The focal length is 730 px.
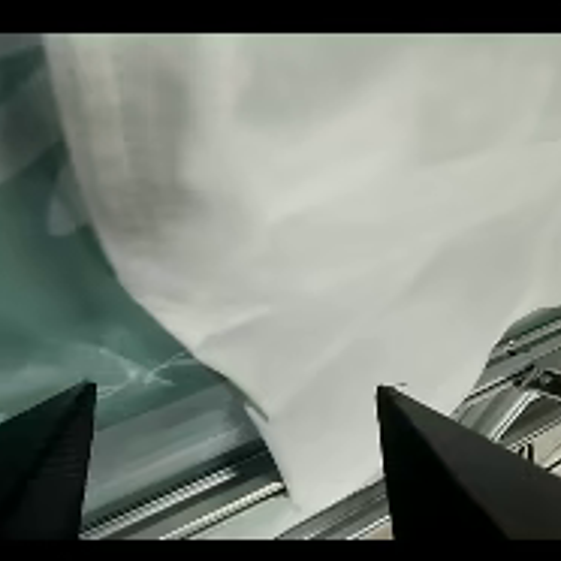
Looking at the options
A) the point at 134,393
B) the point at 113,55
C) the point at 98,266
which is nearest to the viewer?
the point at 113,55

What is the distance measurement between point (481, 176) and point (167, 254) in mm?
112

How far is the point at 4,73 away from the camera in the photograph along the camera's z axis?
0.112 meters

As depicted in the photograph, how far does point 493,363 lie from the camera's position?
1.181 feet

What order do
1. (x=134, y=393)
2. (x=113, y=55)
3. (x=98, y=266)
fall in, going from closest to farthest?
(x=113, y=55)
(x=98, y=266)
(x=134, y=393)

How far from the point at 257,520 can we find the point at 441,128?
7.00 inches

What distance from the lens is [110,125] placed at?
0.131 meters

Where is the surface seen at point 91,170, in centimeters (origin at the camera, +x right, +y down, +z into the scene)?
(-3.6, -2.1, 13.6)

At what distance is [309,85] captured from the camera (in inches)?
6.09

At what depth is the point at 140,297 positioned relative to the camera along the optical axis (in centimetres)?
17.0

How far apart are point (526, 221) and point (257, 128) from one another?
15.6 cm

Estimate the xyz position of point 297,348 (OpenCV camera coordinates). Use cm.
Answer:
(0.5, 2.2, 23.3)

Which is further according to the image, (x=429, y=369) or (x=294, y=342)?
(x=429, y=369)

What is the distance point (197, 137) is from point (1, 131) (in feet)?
0.130

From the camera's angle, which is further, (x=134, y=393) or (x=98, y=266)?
(x=134, y=393)

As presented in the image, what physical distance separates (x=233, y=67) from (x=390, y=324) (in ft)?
0.491

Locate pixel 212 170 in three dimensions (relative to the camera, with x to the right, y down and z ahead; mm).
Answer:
(-14, -23, 154)

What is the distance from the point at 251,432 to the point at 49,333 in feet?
0.403

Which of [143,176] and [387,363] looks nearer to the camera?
[143,176]

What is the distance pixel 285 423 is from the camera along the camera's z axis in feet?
0.857

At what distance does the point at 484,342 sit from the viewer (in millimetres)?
328

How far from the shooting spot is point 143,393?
20.3 cm

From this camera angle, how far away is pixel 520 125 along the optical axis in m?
0.220
